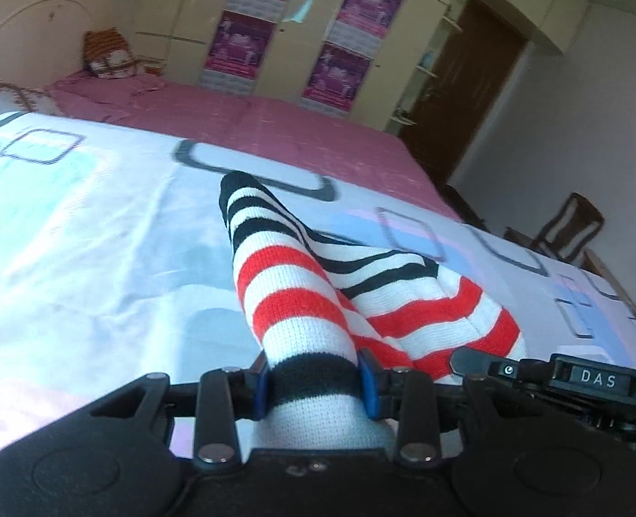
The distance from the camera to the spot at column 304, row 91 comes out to 2.3 m.
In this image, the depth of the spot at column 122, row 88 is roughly 1.2 m.
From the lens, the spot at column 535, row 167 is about 2.5 m away.
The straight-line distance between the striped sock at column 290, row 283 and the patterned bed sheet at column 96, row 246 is 0.2 m.
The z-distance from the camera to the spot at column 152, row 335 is 0.2 m.
